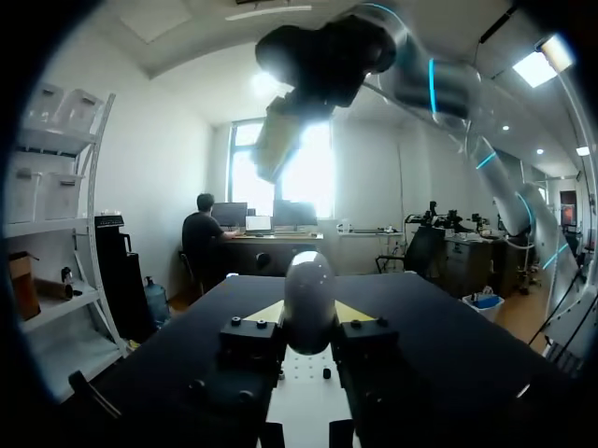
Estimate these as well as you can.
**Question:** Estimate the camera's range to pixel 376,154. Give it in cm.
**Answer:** roughly 270 cm

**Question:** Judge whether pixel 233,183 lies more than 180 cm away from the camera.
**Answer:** yes

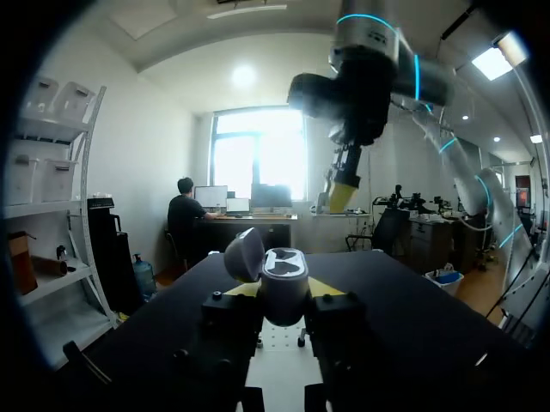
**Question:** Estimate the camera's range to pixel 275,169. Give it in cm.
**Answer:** roughly 281 cm

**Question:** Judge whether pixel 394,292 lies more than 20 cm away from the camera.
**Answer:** yes

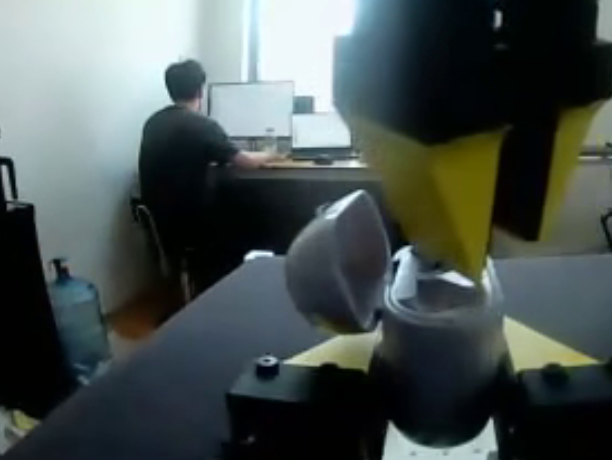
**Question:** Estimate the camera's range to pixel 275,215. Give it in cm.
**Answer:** roughly 240 cm

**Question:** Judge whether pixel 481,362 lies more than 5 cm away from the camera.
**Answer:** yes

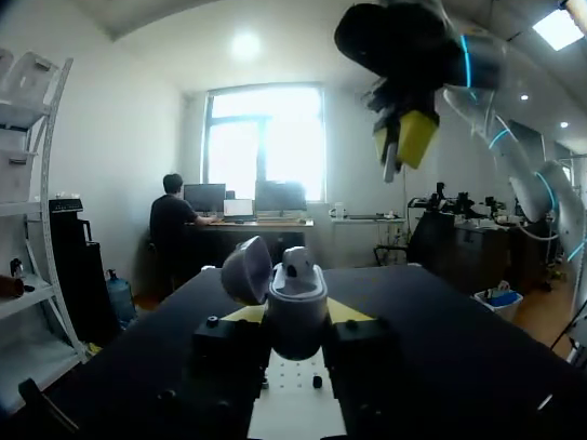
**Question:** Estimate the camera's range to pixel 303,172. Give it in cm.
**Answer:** roughly 280 cm

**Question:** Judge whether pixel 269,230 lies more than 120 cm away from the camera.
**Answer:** yes

